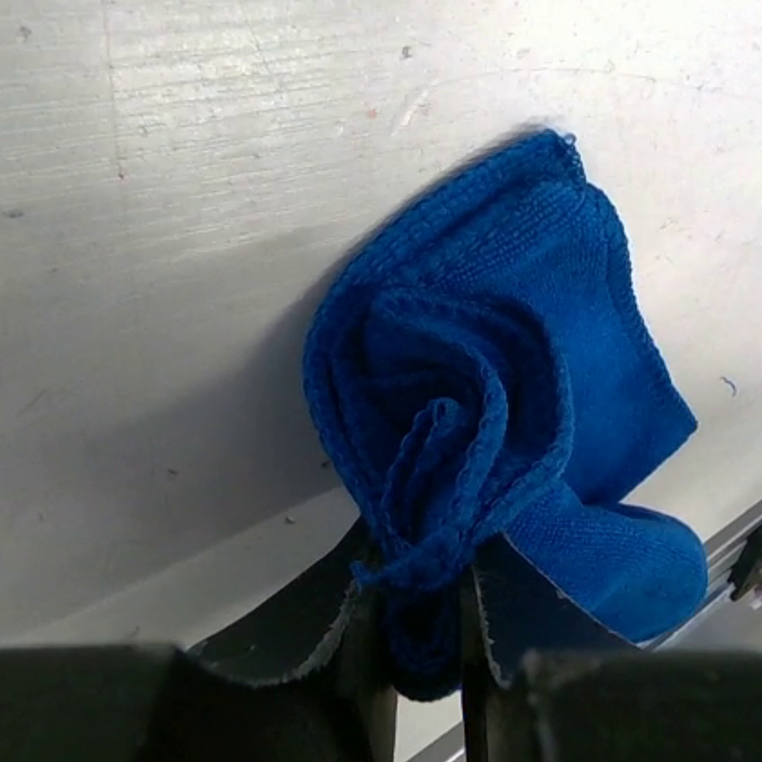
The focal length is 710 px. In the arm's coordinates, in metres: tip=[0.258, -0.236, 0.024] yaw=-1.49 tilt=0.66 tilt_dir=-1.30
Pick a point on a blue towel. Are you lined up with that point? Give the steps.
Blue towel: at (488, 387)
Spot straight below the gripper: (393, 447)
Error right in the image ≈ 0.004 m
Error up in the image ≈ 0.036 m
Image right, in the arm's axes = (cos(yaw), sin(yaw)) = (cos(-1.49), sin(-1.49)) = (0.081, -0.997)
Image up, in the arm's axes = (-sin(yaw), cos(yaw)) = (0.997, 0.081)
Move = error right × image right + error up × image up = 0.004 × (0.081, -0.997) + 0.036 × (0.997, 0.081) = (0.036, -0.001) m
Goal = tip + move = (0.258, -0.236) + (0.036, -0.001) = (0.294, -0.237) m
Distance to move = √(0.036² + (-0.001)²) = 0.036 m
Lined up (within 0.02 m)? 0.036 ≥ 0.02, so no
